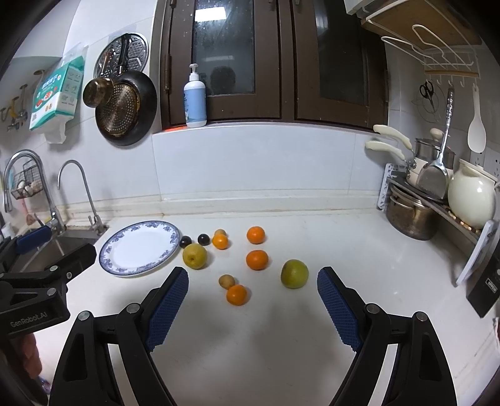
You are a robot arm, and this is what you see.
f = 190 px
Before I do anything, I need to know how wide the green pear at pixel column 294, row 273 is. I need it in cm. 4.8
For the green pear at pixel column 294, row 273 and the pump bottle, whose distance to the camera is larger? pump bottle
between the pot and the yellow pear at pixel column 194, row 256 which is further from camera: pot
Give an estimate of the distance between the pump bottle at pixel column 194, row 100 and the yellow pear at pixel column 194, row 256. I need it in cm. 39.2
